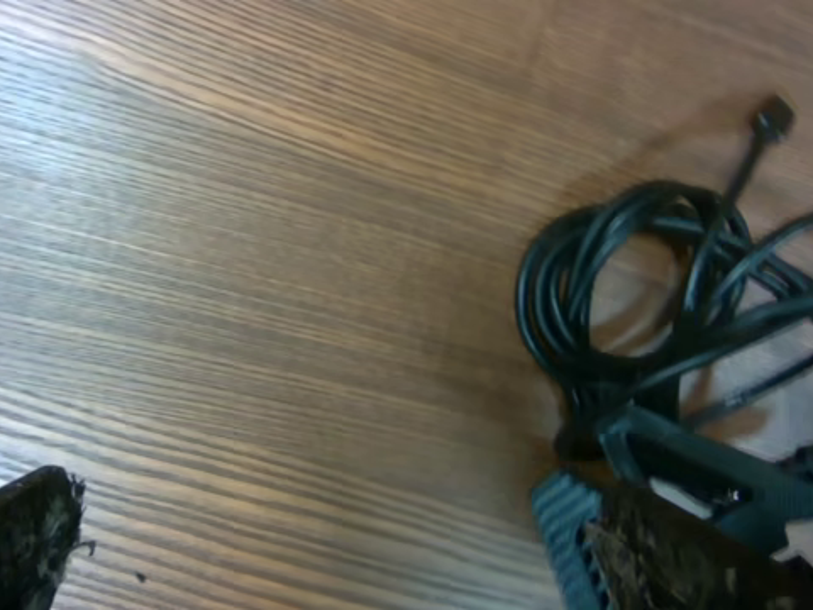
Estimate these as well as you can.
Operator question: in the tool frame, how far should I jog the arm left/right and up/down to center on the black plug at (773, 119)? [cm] Move the gripper 19.0cm to the right and 4.1cm up.
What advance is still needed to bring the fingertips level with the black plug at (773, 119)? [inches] Around 7.1in to go.
